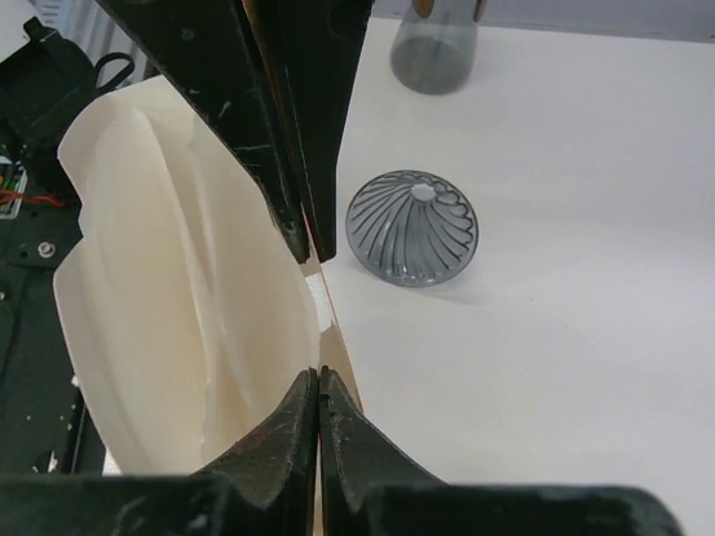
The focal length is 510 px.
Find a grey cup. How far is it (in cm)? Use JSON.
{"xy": [433, 52], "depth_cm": 51.3}
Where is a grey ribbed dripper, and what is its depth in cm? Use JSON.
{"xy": [414, 229], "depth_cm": 46.2}
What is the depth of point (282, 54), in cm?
9.3
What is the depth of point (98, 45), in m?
0.534
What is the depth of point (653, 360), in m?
0.444
